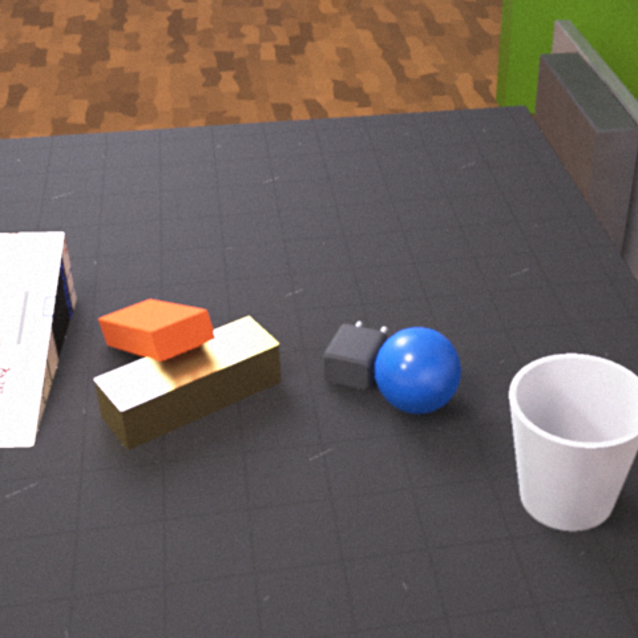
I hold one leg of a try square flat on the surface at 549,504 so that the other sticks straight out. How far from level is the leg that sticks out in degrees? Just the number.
9
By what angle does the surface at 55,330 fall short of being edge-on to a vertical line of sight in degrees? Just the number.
2
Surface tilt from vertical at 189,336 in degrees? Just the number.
25
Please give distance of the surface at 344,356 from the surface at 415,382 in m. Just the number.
0.07
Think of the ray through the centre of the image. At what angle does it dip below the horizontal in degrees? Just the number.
36
